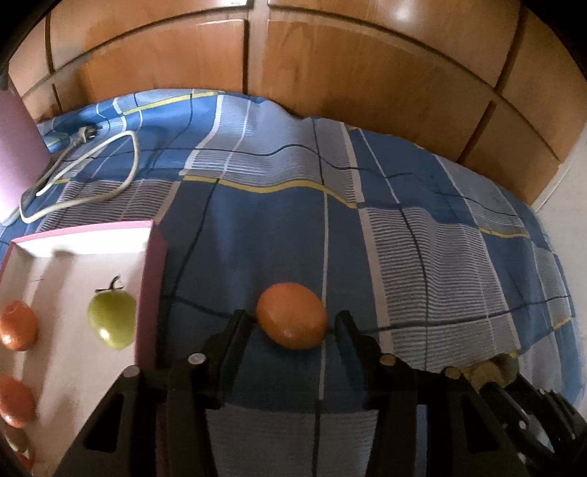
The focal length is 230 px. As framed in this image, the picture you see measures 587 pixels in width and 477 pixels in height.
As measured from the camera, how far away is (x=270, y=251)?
15.2 cm

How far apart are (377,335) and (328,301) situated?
0.126 ft

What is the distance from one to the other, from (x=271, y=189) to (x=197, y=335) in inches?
4.94

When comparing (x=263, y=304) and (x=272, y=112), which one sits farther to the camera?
(x=272, y=112)

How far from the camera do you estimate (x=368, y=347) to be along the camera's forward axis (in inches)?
3.16

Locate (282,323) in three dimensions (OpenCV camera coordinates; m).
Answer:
(-0.005, 0.041, 0.104)

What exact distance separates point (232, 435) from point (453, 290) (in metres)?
0.191

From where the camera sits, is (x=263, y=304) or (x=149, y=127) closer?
(x=263, y=304)

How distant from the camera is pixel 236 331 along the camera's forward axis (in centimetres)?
9.6

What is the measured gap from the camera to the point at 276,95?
0.274 m

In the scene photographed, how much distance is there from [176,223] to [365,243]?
0.144 meters

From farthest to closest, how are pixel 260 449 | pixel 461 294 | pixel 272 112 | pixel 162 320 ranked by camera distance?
pixel 272 112 > pixel 461 294 > pixel 162 320 > pixel 260 449

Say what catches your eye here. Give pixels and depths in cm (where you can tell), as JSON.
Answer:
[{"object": "blue checked cloth", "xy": [422, 238], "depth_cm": 17.6}, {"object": "green fruit", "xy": [112, 318], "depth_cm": 8.2}, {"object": "pink kettle", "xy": [14, 164]}, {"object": "pink-rimmed white tray", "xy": [86, 234]}, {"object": "orange fruit", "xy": [292, 316], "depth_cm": 10.4}]

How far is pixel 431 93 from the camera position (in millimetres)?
246

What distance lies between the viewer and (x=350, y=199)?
196mm

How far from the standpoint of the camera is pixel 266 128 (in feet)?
0.766

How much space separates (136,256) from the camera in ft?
0.422

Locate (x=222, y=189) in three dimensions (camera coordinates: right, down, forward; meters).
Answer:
(-0.059, -0.041, 0.180)
